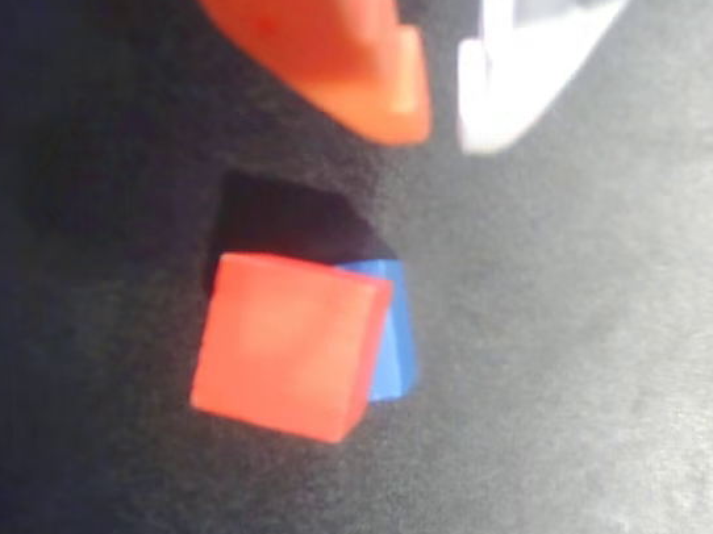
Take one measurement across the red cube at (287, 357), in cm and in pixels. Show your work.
Real size ≈ 3.4 cm
Edge pixels: (272, 429), (308, 262)
Size in pixels = √((308 - 272)² + (429 - 262)²) = 171 px
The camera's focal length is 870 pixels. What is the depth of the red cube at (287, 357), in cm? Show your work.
Distance from the camera = focal length × real size / size in pixels = 870 × 3.4 / 171 = 17.3 cm
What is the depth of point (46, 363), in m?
0.234
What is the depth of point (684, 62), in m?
0.227
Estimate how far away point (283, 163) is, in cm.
23.5
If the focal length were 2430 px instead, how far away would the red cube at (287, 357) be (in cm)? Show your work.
Distance from the camera = focal length × real size / size in pixels = 2430 × 3.4 / 171 = 48.3 cm
